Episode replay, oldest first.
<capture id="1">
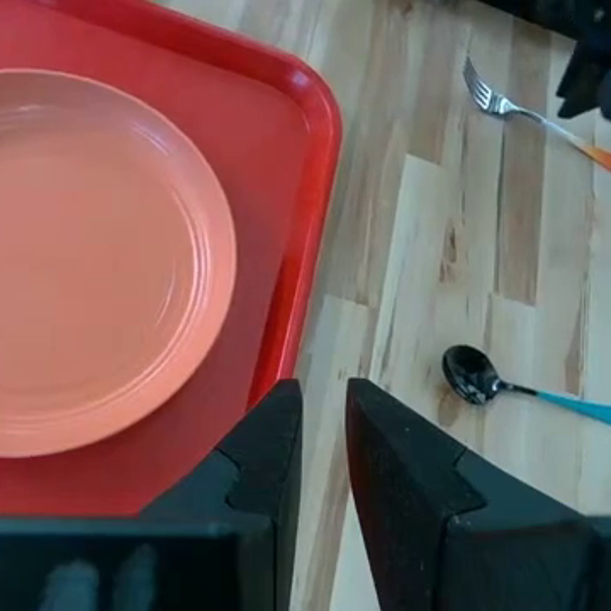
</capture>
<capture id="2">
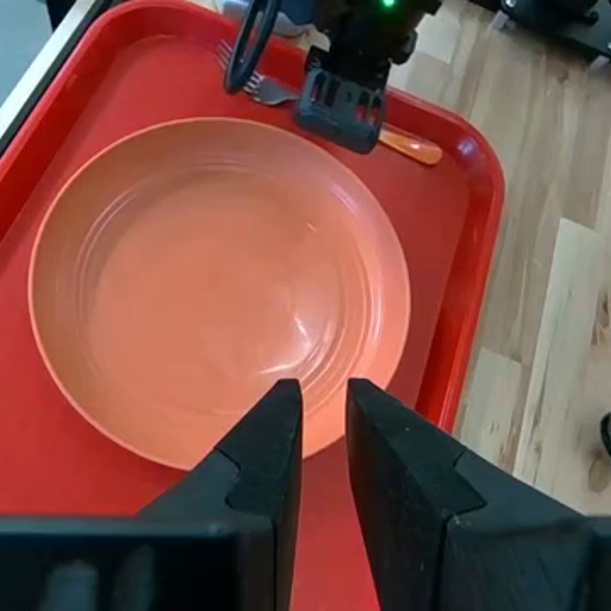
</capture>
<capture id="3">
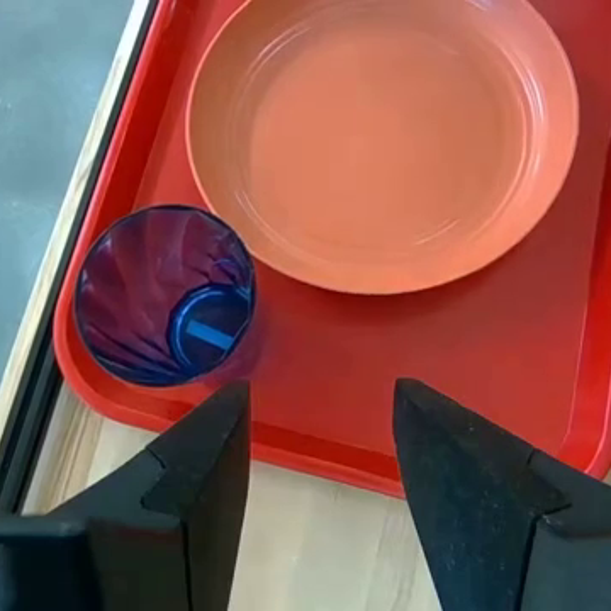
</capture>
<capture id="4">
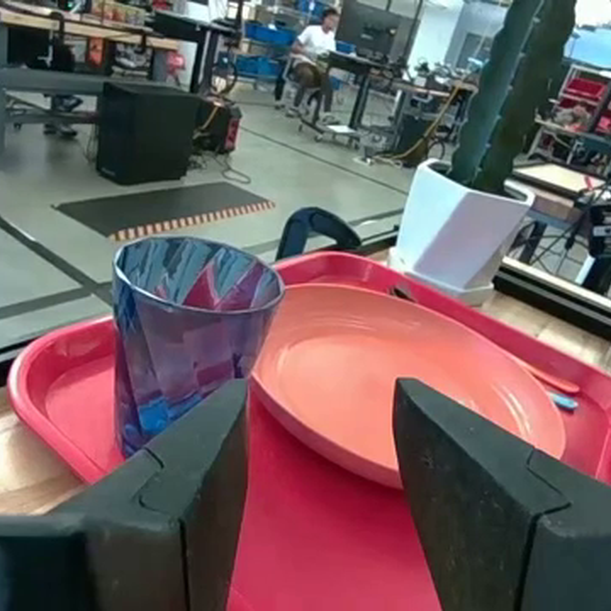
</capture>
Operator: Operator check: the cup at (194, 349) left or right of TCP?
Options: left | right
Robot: left
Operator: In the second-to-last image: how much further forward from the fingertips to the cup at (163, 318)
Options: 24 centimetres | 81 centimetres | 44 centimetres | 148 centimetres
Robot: 24 centimetres
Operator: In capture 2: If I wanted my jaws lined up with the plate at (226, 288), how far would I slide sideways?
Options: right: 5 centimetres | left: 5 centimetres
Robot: left: 5 centimetres
